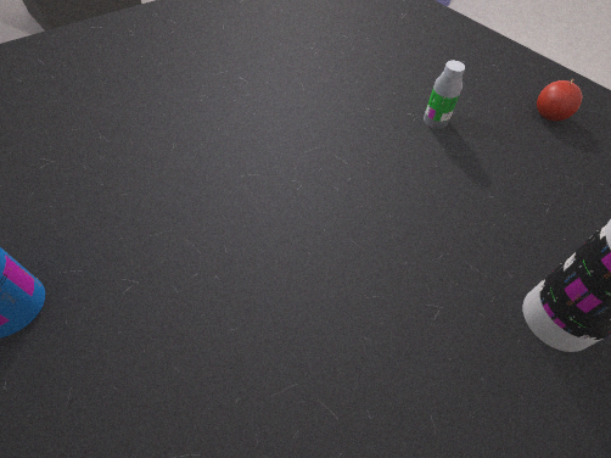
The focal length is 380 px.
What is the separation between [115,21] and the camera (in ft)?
2.794

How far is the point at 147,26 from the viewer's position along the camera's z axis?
844 mm

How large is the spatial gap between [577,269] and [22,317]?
0.592 meters

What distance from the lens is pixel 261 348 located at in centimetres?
42.7

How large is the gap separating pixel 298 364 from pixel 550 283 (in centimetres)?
30.0

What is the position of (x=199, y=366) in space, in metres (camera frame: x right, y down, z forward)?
(-0.117, 0.152, 0.414)

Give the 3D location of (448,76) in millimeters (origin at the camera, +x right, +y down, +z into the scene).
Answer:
(227, -240, 604)

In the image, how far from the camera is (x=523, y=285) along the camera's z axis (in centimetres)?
48.2

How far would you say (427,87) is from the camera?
0.745 m

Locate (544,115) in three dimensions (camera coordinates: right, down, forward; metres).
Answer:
(0.434, -0.204, 0.678)

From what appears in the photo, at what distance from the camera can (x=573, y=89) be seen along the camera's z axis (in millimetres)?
645

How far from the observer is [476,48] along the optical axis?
83.9 cm

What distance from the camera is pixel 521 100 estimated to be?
0.729 metres

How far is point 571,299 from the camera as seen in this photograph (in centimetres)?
37.9
